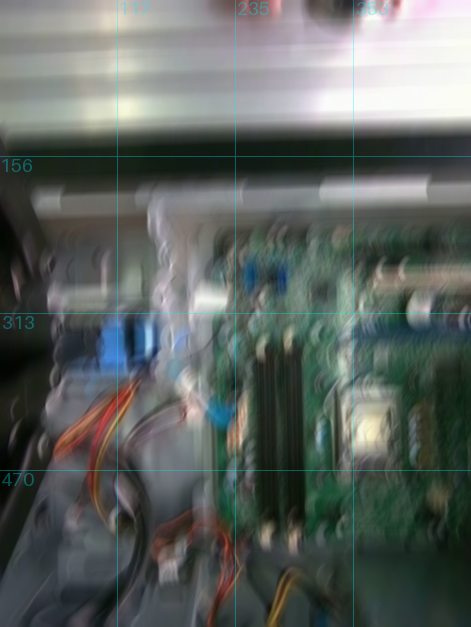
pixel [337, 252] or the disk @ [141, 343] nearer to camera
disk @ [141, 343]

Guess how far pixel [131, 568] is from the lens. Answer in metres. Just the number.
0.232

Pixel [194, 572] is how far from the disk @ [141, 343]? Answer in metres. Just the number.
0.190

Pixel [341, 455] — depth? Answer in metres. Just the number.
0.303

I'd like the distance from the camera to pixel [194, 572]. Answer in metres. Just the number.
0.261

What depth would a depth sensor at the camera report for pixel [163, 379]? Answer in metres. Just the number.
0.319

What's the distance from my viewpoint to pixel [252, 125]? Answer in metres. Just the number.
0.334

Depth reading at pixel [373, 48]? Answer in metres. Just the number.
0.332

